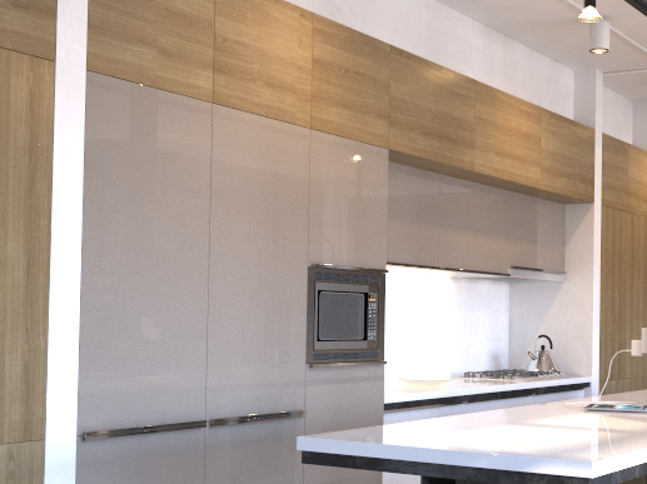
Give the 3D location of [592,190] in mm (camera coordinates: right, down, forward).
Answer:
(1737, -332, 7080)

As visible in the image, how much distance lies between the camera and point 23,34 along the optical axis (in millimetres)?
3408

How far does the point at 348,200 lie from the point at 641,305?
12.4 feet

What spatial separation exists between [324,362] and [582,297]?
2996 millimetres

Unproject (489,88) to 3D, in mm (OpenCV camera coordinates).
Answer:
(890, -821, 5912)

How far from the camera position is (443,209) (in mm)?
5881

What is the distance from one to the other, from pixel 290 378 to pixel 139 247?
97 cm

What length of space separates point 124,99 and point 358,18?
68.5 inches

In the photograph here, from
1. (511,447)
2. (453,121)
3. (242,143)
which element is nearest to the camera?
(511,447)

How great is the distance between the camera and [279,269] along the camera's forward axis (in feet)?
14.4

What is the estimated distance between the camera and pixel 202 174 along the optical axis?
4.04 metres

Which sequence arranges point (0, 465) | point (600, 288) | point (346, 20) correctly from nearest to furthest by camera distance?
1. point (0, 465)
2. point (346, 20)
3. point (600, 288)

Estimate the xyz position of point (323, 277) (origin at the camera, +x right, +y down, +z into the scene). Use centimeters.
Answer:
(0, 15, 465)

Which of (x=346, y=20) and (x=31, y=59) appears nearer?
(x=31, y=59)

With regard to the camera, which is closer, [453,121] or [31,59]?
[31,59]

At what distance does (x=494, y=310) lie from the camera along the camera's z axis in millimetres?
7231

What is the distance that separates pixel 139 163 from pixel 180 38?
19.7 inches

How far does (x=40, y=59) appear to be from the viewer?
346cm

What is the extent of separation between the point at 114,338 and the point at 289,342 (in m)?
0.94

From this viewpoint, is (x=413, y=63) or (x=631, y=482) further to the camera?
(x=413, y=63)

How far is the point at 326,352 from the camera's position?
464 centimetres

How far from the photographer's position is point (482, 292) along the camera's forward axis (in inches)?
279

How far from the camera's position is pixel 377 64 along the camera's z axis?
197 inches
